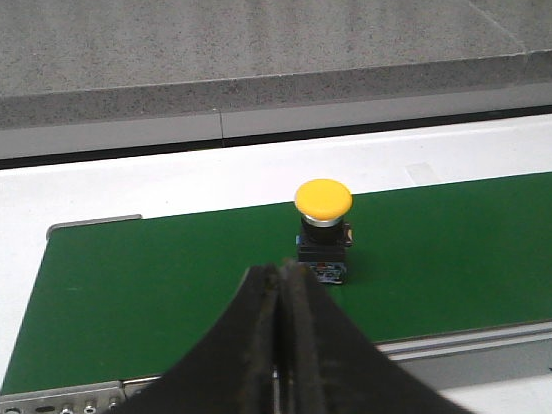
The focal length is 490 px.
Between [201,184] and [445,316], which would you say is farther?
[201,184]

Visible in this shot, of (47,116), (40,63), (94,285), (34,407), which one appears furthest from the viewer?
(40,63)

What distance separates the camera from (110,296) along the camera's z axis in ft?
1.20

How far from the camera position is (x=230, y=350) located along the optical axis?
76 millimetres

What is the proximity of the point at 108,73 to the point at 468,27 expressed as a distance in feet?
1.54

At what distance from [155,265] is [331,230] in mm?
147

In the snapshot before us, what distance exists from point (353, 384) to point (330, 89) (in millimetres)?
543

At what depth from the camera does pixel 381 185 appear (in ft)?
1.84

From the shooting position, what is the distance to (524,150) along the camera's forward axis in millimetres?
603

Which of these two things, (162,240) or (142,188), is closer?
(162,240)

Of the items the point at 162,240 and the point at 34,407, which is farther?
the point at 162,240

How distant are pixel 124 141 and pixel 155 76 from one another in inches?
3.70

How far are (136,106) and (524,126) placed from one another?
0.49 metres

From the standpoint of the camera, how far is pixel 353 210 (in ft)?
1.40

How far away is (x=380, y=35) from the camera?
0.64 metres

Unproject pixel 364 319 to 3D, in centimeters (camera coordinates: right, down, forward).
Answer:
(6.1, 7.7, 34.1)

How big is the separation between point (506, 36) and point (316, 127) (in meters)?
0.27

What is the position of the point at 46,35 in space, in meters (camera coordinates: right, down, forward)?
(-0.312, -0.233, 0.664)

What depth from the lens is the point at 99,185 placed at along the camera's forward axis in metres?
0.57

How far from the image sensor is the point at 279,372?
0.10m

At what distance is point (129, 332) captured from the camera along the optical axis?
1.123ft

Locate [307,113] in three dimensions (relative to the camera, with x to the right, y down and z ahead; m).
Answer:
(0.040, -0.118, 0.613)

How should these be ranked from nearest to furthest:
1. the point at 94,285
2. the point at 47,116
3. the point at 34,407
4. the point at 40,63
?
1. the point at 34,407
2. the point at 94,285
3. the point at 47,116
4. the point at 40,63
